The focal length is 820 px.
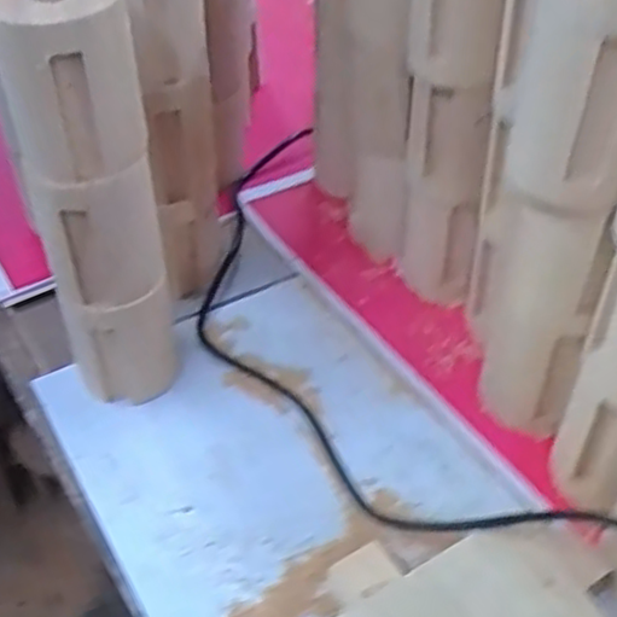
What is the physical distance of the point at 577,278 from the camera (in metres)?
0.511

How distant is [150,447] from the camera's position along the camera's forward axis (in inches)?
23.36

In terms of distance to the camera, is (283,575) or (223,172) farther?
(223,172)

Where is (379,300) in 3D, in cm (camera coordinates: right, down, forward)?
(6.1, -0.7, 72.0)

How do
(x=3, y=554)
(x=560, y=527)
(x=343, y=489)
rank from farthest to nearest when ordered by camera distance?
(x=3, y=554) > (x=343, y=489) > (x=560, y=527)

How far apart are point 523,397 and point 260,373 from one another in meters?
0.201

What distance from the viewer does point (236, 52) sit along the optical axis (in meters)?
0.764

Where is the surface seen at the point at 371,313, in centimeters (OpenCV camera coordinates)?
(5.3, 0.5, 71.0)

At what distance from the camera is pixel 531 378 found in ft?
1.887

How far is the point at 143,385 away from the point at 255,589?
19.1cm

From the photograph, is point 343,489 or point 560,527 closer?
point 560,527

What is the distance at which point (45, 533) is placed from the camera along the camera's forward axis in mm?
1317

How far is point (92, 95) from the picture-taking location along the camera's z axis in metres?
0.484

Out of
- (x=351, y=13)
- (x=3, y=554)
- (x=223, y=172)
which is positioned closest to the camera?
(x=351, y=13)

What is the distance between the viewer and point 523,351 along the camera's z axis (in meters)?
0.582

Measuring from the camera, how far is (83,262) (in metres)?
0.537

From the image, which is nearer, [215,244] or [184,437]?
[184,437]

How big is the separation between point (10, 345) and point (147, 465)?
218 millimetres

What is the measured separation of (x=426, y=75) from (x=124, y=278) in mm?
261

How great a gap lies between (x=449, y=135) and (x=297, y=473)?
272mm

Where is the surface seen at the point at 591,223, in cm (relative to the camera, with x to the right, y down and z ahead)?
(15.9, -4.7, 48.1)

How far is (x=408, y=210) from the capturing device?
0.710 m

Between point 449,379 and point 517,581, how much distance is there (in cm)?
20.7
